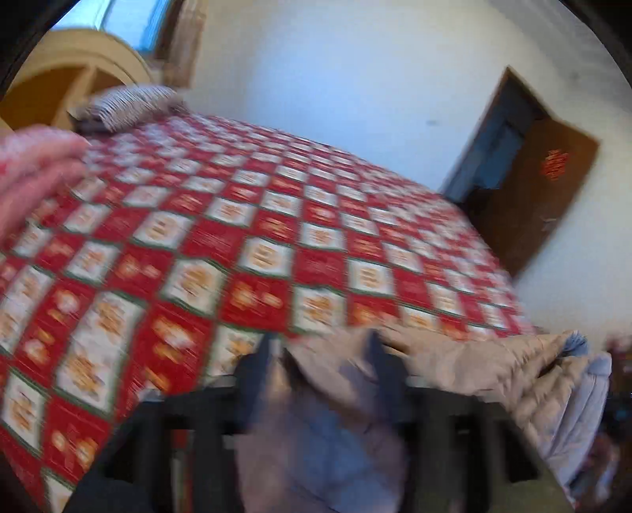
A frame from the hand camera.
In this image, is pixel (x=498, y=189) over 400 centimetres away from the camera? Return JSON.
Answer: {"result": false}
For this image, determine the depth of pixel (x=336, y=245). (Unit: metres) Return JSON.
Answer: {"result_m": 0.499}
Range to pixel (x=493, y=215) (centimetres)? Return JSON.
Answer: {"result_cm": 222.3}
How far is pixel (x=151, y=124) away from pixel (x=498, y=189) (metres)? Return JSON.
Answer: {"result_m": 3.193}
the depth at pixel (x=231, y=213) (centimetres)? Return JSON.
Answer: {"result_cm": 44.5}
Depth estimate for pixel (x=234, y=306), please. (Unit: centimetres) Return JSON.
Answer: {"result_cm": 31.9}
